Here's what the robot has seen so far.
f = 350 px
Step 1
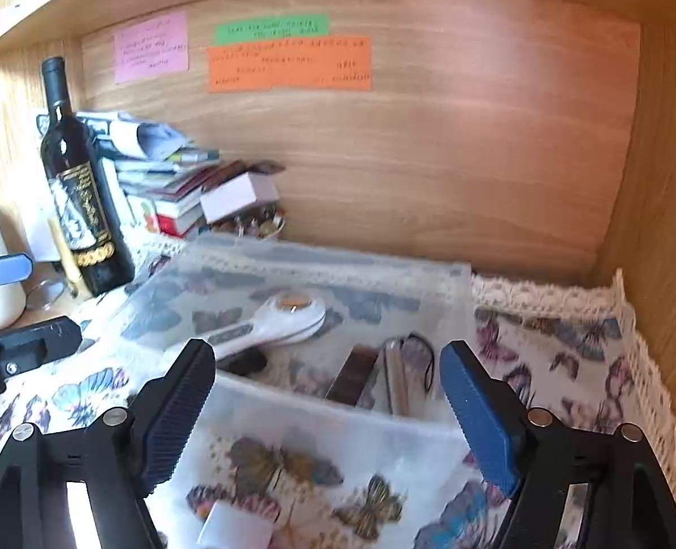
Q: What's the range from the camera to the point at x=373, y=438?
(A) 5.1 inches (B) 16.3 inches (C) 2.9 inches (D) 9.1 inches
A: D
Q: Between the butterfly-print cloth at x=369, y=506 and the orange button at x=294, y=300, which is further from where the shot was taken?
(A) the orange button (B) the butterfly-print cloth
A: A
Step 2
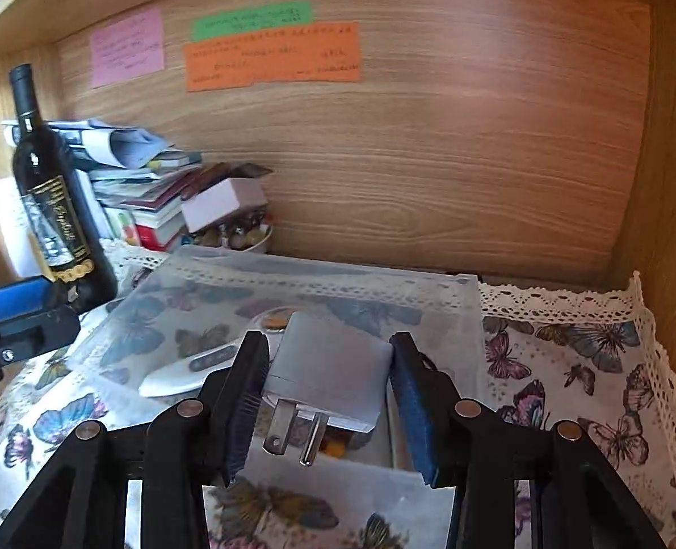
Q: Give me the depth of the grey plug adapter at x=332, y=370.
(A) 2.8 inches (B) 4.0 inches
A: B
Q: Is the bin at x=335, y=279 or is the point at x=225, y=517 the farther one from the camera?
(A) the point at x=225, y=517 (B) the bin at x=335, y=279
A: B
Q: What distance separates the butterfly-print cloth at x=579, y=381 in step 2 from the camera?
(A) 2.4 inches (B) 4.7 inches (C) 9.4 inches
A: C
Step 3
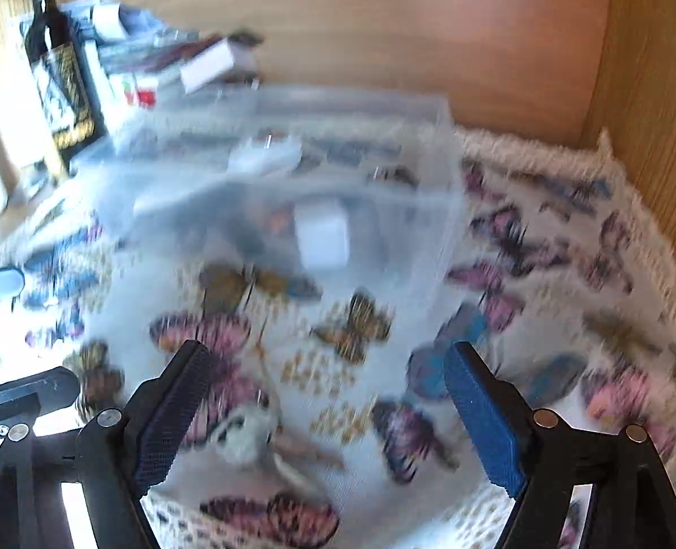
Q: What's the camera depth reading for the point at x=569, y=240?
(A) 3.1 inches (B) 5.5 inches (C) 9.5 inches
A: C
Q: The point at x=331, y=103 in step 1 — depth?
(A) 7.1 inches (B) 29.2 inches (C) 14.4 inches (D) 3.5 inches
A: C
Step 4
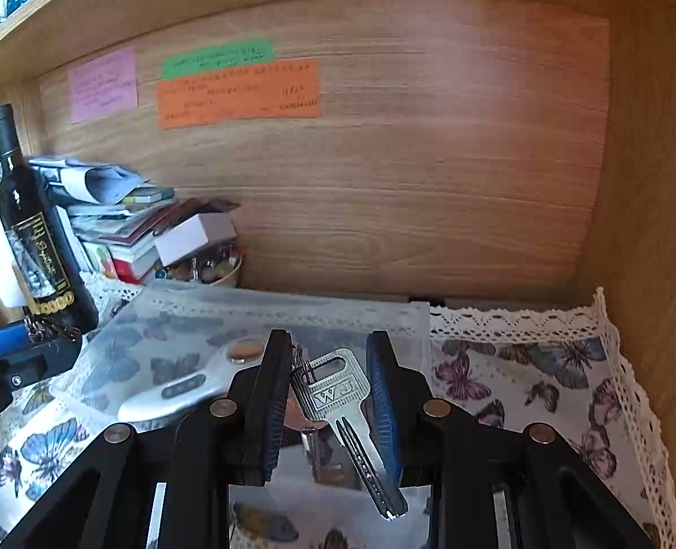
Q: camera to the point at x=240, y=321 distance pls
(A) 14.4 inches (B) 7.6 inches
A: A
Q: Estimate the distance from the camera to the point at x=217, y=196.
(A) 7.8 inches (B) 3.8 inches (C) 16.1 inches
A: C
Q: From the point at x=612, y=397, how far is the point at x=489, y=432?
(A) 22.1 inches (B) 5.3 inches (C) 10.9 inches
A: C
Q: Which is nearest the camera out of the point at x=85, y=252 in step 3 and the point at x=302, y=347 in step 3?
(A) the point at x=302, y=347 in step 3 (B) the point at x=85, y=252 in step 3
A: A
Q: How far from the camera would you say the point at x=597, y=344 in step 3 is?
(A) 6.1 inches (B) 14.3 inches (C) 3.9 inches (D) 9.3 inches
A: A
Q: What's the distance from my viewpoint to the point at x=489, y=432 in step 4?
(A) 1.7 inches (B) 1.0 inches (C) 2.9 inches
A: C
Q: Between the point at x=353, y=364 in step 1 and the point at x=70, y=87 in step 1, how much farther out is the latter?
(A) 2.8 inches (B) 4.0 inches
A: B
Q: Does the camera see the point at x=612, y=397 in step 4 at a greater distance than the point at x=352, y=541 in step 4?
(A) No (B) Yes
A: B
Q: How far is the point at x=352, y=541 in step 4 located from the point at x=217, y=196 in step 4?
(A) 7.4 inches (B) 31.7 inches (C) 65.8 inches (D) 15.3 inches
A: D
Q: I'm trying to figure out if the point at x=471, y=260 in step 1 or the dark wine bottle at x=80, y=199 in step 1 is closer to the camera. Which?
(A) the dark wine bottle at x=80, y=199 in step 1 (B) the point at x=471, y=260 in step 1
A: A
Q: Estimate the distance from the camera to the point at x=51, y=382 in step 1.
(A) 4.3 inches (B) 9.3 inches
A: B
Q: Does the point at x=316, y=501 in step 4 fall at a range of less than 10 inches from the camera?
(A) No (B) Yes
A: B
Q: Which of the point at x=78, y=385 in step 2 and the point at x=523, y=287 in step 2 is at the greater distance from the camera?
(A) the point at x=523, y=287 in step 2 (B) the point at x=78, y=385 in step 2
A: A
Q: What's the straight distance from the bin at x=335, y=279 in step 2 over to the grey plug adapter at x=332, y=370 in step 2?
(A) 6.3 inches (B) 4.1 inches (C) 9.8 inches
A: C
